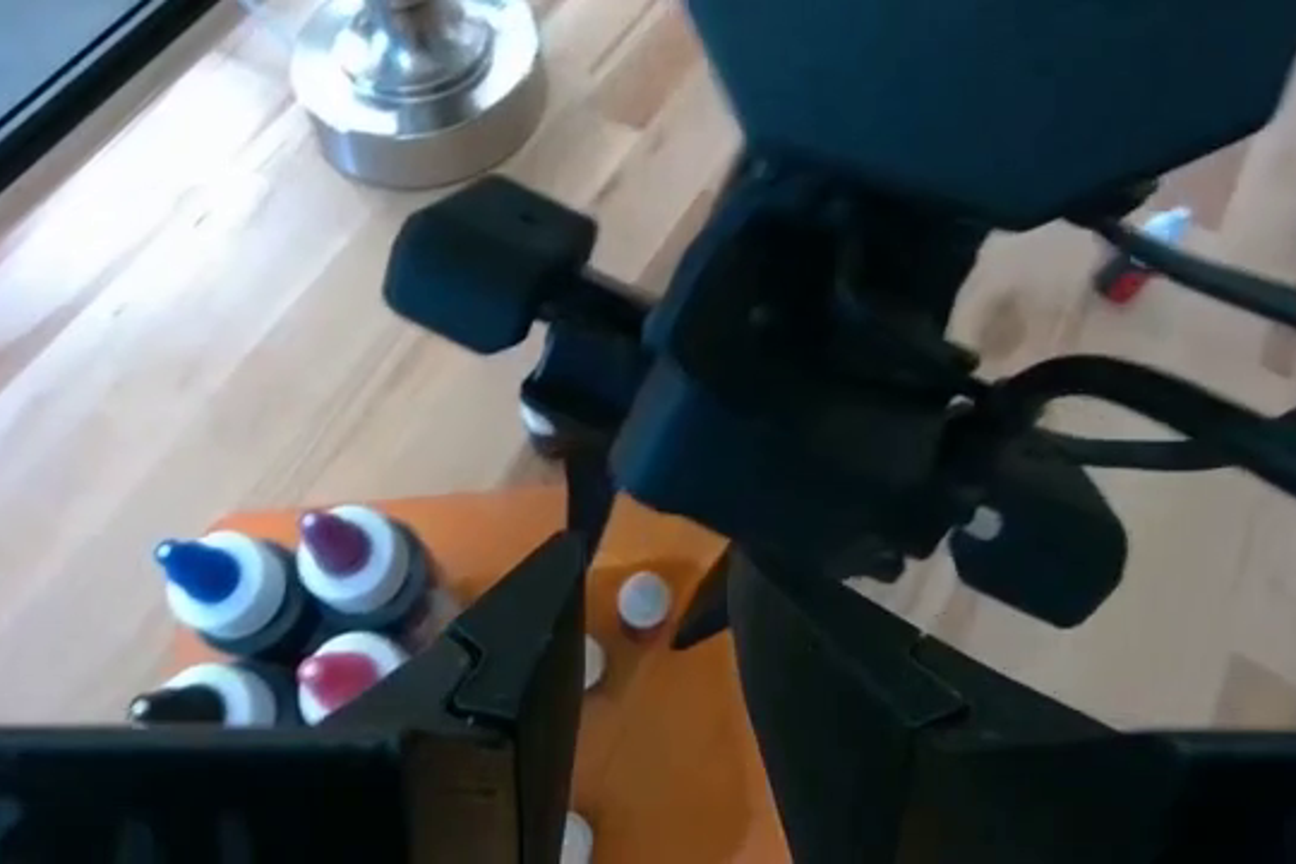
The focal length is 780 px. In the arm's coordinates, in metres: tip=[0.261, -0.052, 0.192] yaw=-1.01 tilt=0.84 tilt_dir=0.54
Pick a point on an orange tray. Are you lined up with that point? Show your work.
Orange tray: pixel (670, 788)
Going straight down, the gripper lands at: (618, 747)
Error right in the picture ≈ 0.018 m
Error up in the picture ≈ -0.014 m
Picture right, in the arm's axes = (cos(yaw), sin(yaw)) = (cos(-1.01), sin(-1.01)) = (0.532, -0.847)
Picture up, in the arm's axes = (-sin(yaw), cos(yaw)) = (0.847, 0.532)
Move = error right × picture right + error up × picture up = 0.018 × (0.532, -0.847) + (-0.014) × (0.847, 0.532) = (-0.002, -0.023) m
New position = tip + move = (0.261, -0.052) + (-0.002, -0.023) = (0.259, -0.075) m
Length of the move = √((-0.002)² + (-0.023)²) = 0.023 m
Lined up (within 0.02 m)? 0.023 ≥ 0.02, so no
